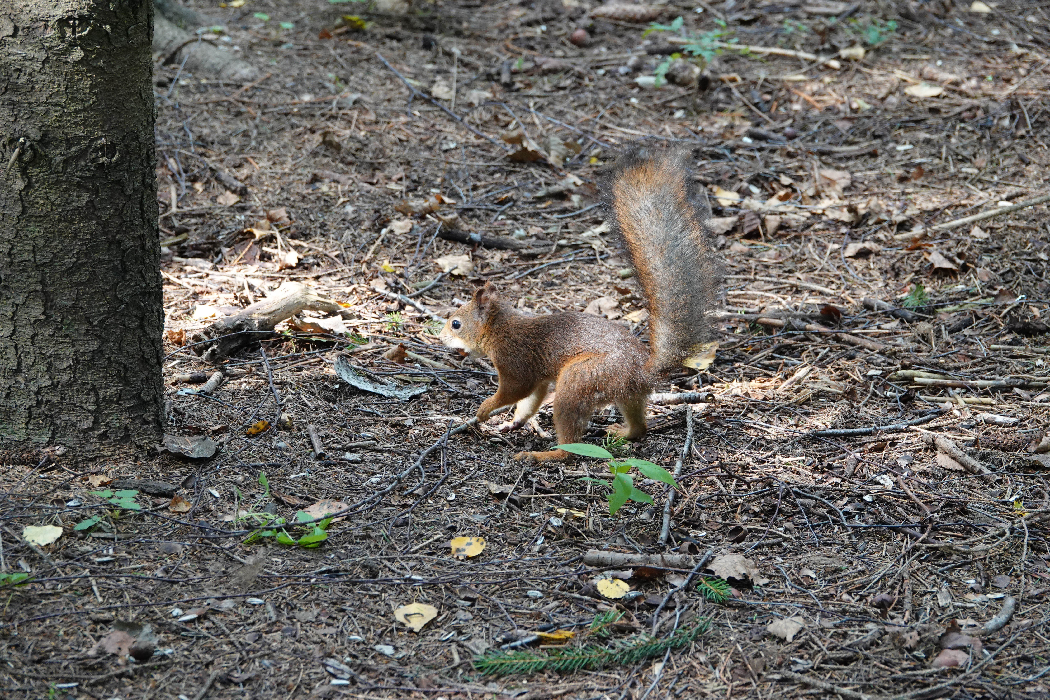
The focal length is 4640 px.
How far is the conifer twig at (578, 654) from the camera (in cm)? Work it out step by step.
Edges: (478, 669), (706, 632)
Physical span ≈ 19.4 cm
Apparent span = √((706 - 478)² + (669 - 632)²) = 231 px
Distance = focal length · physical span / apparent span = 4640 · 19.4 / 231 = 389.7 cm
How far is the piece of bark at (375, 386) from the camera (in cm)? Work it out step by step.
Edges: (334, 360), (424, 392)
Physical span ≈ 9.2 cm
Apparent span = √((424 - 334)² + (392 - 360)²) = 96 px
Distance = focal length · physical span / apparent span = 4640 · 9.2 / 96 = 444.7 cm
